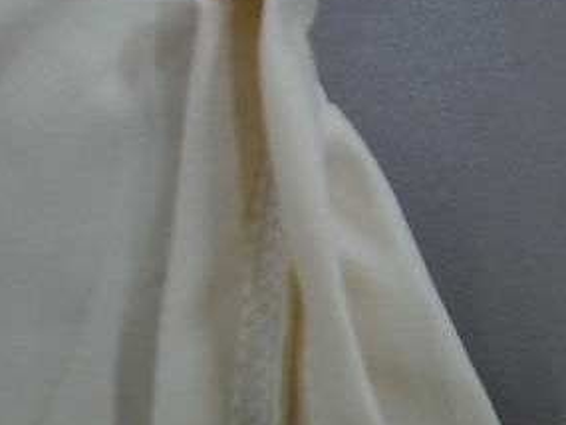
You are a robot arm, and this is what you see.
<question>depth from camera for the spot at (215,294)
Tell me briefly.</question>
<answer>I'd say 15.2 centimeters.</answer>
<question>Depth order question: does the spot at (316,177) come after the spot at (431,102) going away from the camera? True or false?</question>
<answer>False.</answer>
<question>the spot at (68,261) further than 12 centimeters from cam
True or false?</question>
<answer>True.</answer>
